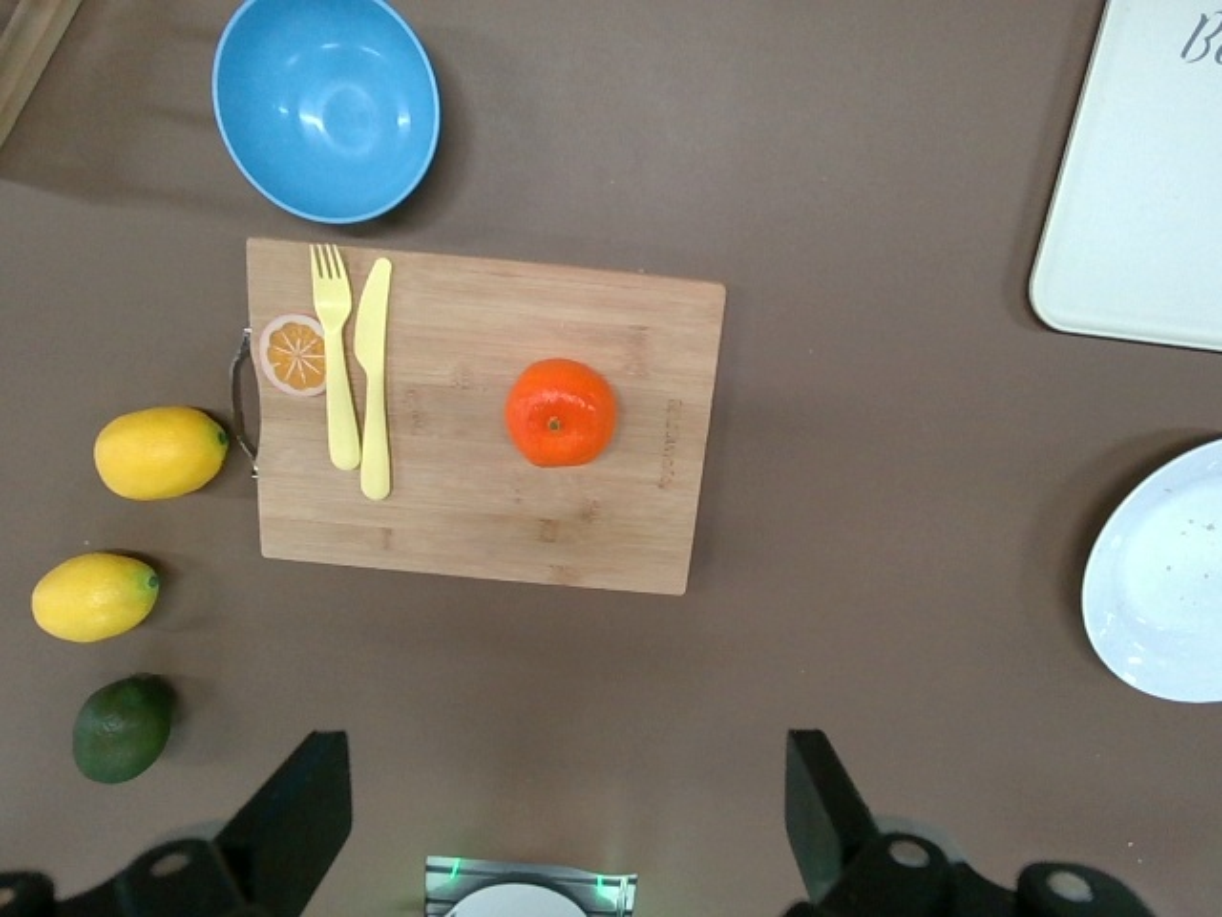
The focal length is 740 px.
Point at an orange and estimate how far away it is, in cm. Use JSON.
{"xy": [558, 405], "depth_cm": 47.9}
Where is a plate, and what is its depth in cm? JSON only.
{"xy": [1152, 587], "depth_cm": 58.6}
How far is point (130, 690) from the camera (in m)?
0.58
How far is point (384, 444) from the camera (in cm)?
54.3
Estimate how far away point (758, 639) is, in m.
0.60
